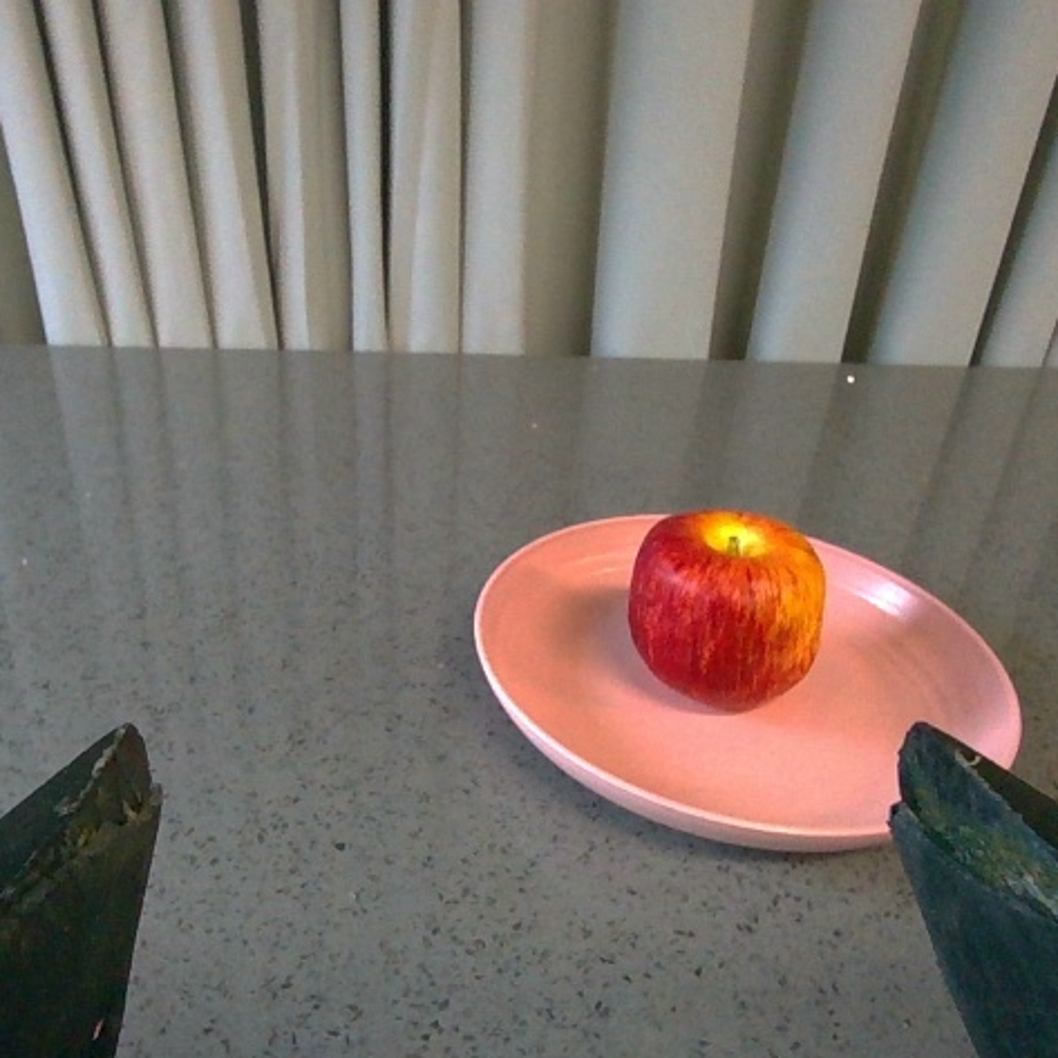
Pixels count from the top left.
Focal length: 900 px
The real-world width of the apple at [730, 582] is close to 67 mm.
